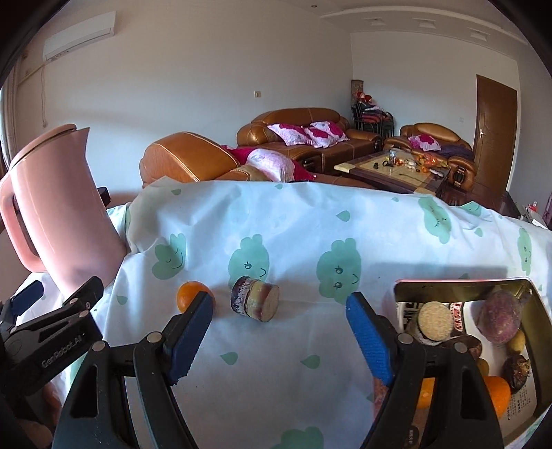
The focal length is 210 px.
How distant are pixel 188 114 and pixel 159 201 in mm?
2185

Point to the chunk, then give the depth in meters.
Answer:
(255, 303), 0.158 meters

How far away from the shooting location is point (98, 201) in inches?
8.07

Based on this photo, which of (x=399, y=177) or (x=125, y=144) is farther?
(x=125, y=144)

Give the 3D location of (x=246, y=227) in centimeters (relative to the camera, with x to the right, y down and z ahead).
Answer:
(-3.5, -1.2, 22.8)

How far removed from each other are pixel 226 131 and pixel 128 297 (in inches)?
98.28

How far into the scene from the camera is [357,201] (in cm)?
21.0

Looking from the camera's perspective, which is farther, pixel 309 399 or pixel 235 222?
pixel 235 222

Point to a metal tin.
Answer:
(538, 311)

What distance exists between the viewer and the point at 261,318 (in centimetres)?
16.0

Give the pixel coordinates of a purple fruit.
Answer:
(498, 316)

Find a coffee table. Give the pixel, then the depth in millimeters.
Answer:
[396, 169], 1439 millimeters

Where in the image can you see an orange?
(497, 395)

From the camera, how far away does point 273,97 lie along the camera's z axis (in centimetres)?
243.0

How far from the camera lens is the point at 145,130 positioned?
158.9 cm

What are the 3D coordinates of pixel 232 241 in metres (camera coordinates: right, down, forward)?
(-0.051, 0.004, 0.227)

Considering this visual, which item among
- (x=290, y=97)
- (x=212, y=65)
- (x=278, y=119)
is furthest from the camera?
(x=290, y=97)

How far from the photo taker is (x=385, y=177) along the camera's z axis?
1313 mm

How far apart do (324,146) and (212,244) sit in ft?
7.826

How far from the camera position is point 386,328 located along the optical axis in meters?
0.076

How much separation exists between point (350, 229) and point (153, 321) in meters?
0.212

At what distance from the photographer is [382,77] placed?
9.505 feet
